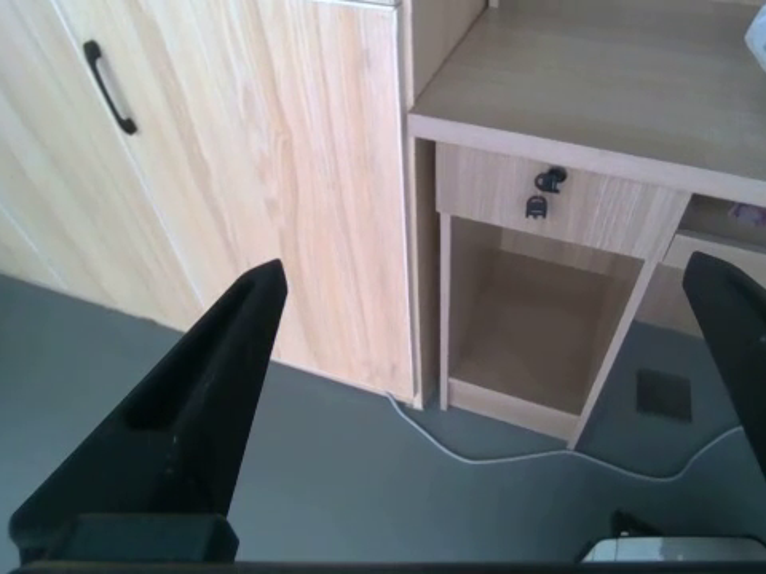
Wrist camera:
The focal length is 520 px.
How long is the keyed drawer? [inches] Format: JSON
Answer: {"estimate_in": 10.9}
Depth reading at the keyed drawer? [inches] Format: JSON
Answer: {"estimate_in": 23.2}
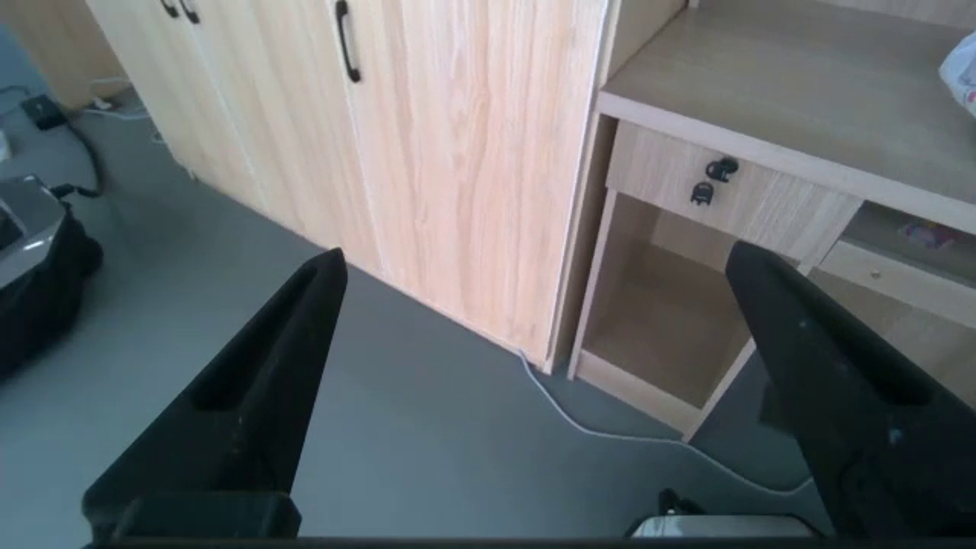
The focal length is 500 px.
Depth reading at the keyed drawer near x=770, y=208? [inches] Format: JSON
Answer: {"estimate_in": 23.3}
